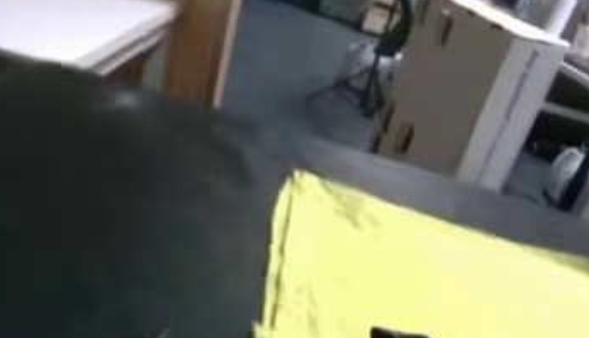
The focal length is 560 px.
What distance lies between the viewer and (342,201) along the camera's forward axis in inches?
18.20

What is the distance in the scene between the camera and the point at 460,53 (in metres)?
1.368

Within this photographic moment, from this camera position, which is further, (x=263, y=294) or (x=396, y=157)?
(x=396, y=157)

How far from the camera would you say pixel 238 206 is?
1.383 ft

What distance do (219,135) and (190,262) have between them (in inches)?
8.14

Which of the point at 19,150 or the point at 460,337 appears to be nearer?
the point at 460,337

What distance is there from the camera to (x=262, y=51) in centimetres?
423.0

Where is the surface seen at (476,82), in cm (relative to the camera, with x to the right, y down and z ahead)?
(39.3, -18.6, 126.3)

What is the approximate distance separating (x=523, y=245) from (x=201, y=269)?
11.85 inches

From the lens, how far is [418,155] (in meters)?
1.506

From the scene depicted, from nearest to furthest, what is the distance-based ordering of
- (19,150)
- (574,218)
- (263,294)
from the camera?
1. (263,294)
2. (19,150)
3. (574,218)

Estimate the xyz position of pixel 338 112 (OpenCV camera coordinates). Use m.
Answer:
(0.261, -0.335, 3.470)

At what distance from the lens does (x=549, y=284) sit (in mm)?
439

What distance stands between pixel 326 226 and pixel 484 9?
1.149 metres

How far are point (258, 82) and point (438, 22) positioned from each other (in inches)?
83.54

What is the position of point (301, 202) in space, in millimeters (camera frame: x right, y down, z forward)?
(5, 27, 441)

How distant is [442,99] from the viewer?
142.8 centimetres

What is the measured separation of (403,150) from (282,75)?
2310 millimetres

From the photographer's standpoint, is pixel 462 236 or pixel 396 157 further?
pixel 396 157

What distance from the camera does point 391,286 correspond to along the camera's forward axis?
0.377 m

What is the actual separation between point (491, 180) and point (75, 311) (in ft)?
3.683

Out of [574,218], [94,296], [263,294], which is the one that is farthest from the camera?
[574,218]

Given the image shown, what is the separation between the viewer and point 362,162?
56.2 cm
